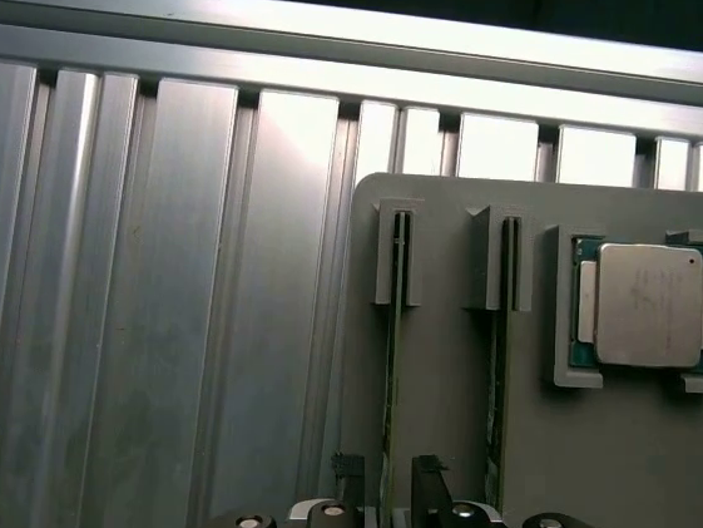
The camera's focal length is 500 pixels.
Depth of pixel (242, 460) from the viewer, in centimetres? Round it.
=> 18 cm.
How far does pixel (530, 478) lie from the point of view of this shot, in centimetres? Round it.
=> 18 cm.
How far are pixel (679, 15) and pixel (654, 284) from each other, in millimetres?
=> 1264 mm.
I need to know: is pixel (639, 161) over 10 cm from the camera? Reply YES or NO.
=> YES.
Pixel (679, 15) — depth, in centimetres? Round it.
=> 110 cm.
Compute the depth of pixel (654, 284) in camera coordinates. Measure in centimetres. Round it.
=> 17 cm.
